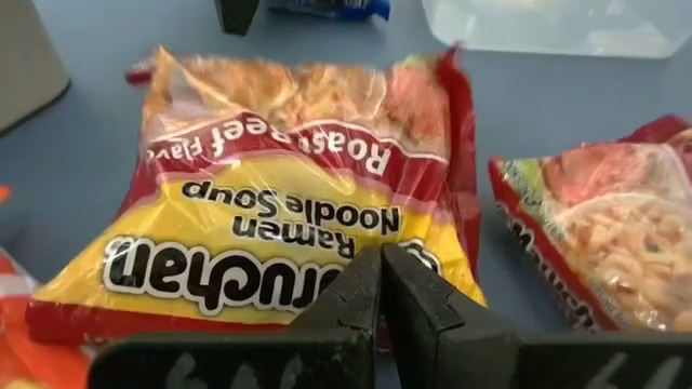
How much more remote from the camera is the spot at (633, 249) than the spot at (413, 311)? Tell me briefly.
Just about 3 cm.

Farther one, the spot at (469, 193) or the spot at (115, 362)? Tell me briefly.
the spot at (469, 193)

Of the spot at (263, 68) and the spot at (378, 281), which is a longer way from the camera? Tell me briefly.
The spot at (263, 68), I'd say.

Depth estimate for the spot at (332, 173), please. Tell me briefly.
The depth is 10 cm.

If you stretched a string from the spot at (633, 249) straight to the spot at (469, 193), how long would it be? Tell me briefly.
That's roughly 5 cm.

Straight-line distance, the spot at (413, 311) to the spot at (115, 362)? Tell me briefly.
5 cm or so.

